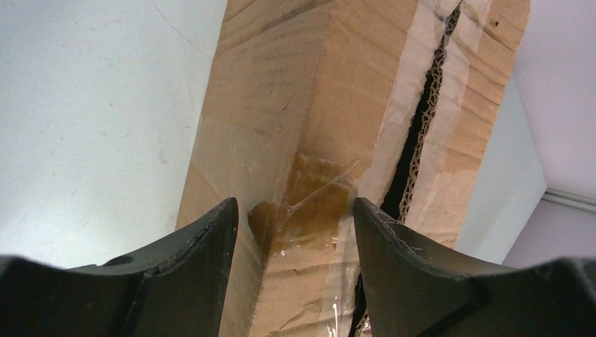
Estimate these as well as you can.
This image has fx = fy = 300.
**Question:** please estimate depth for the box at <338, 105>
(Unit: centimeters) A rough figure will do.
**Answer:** Close to 12cm.

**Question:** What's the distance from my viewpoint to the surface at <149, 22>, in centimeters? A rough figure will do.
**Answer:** 25cm, roughly.

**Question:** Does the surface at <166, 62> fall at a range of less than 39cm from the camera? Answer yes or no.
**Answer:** Yes.

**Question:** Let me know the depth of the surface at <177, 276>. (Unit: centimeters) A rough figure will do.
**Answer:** It's 8cm away.

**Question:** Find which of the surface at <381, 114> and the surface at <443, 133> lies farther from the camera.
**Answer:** The surface at <443, 133> lies farther out.

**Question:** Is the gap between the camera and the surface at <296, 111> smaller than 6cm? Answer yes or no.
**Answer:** No.

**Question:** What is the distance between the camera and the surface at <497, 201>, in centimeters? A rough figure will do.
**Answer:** The camera is 65cm from the surface at <497, 201>.

